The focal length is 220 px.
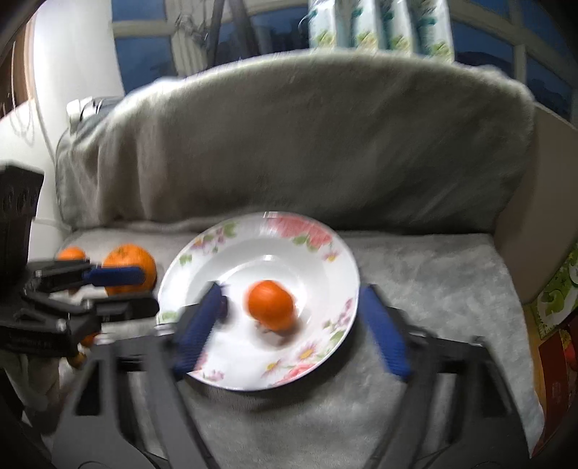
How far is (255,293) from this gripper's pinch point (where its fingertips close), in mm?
30

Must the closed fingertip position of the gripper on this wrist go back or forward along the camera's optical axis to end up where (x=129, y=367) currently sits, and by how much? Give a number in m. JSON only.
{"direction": "back", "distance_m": 0.074}

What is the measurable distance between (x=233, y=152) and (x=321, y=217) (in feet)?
0.38

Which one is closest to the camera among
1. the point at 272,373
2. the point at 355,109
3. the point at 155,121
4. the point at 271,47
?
the point at 272,373

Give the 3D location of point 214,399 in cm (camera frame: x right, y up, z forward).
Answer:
(-5.8, -13.1, 12.4)

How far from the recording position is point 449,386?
0.10m

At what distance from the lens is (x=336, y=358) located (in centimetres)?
14.4

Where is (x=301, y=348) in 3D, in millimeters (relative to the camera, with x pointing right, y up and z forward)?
(8, -84, 139)

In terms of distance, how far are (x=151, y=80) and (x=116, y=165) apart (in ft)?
2.49

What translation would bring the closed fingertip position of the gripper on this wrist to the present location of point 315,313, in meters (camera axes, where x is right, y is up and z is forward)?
(0.019, -0.031, 0.037)

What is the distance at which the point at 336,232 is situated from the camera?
0.823 ft

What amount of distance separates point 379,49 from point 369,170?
22.9cm

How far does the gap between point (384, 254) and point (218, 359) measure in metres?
0.18

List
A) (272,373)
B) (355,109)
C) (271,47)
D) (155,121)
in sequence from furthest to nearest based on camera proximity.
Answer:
(271,47)
(155,121)
(355,109)
(272,373)

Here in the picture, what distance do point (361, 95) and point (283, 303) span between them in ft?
0.57

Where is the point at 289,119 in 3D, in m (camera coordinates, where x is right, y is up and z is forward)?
(0.000, 0.096, 0.181)

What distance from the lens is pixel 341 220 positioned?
0.24 m

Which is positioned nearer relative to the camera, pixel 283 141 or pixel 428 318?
pixel 428 318

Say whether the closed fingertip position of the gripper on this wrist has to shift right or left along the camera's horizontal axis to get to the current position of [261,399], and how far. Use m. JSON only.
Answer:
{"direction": "left", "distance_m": 0.022}

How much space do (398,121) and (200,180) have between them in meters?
0.21

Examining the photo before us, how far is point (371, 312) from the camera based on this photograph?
0.319 ft

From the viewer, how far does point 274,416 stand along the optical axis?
11.3cm

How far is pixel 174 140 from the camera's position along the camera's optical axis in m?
0.20

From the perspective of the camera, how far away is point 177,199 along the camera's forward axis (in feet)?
0.87

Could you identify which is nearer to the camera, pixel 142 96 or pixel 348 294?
pixel 348 294

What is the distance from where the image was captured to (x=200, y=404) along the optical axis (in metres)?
0.12

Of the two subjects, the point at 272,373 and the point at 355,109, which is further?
the point at 355,109
